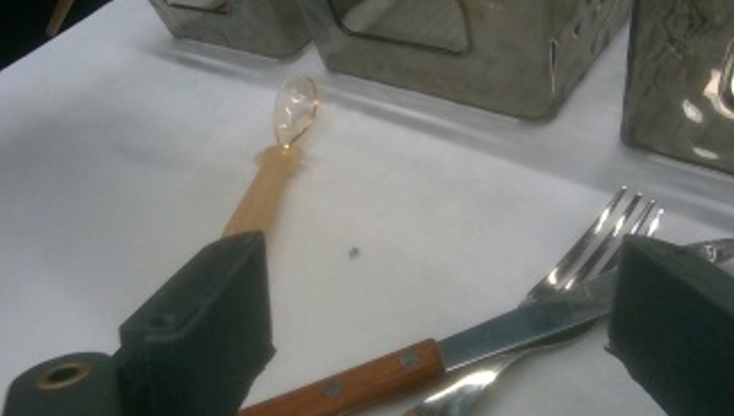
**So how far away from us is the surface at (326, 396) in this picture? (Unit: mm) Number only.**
157

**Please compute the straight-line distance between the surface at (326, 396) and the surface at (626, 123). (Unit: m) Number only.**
0.154

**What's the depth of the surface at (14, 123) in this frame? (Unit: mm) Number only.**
390

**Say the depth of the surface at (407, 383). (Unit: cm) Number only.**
15.3

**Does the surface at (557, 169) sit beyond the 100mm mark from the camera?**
Yes

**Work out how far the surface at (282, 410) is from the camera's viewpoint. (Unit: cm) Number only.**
15.9

